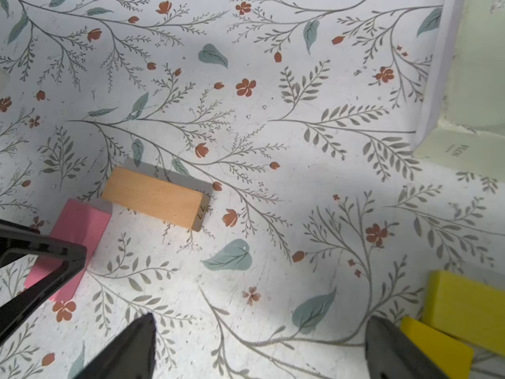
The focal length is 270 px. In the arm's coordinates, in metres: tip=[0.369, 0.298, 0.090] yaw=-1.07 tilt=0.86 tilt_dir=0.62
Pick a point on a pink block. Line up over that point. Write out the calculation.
Pink block: pixel (80, 227)
Spot straight below the gripper: (282, 317)
Offset right in the picture: about -0.140 m
Offset up in the picture: about 0.053 m
Picture right, in the arm's axes = (cos(yaw), sin(yaw)) = (cos(-1.07), sin(-1.07)) = (0.480, -0.877)
Picture up, in the arm's axes = (-sin(yaw), cos(yaw)) = (0.877, 0.480)
Move = offset right * picture right + offset up * picture up = -0.140 * (0.480, -0.877) + 0.053 * (0.877, 0.480) = (-0.021, 0.148) m
Goal = tip + move = (0.369, 0.298) + (-0.021, 0.148) = (0.348, 0.446) m
Length of the move = sqrt((-0.021)^2 + 0.148^2) = 0.149 m
Lined up already (within 0.02 m)? 0.149 >= 0.02, so no
